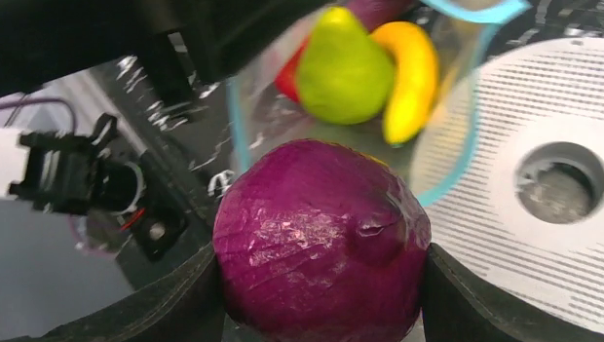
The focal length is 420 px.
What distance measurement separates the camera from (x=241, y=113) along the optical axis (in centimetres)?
49.0

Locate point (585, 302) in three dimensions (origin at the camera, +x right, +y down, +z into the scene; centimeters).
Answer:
(17.3, 8.0, 24.0)

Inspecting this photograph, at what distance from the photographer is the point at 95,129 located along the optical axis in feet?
1.935

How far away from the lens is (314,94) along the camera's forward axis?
322 millimetres

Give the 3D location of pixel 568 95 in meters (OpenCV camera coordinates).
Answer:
(0.177, -0.051, 0.270)

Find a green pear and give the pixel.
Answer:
[342, 69]

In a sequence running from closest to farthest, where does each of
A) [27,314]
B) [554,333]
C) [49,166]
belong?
[554,333]
[49,166]
[27,314]

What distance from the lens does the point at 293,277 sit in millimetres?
105

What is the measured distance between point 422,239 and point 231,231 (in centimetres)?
5.5

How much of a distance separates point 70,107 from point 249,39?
1.851 feet

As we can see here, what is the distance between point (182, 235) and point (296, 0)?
1.215ft

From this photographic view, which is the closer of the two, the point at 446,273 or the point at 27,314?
the point at 446,273

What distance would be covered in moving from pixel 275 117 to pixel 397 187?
353 millimetres

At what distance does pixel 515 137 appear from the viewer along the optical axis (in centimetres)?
28.1

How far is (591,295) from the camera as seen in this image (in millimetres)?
240

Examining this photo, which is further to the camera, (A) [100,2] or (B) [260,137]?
(B) [260,137]

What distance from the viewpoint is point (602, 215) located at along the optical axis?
24.6 centimetres

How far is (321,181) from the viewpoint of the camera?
0.114 metres
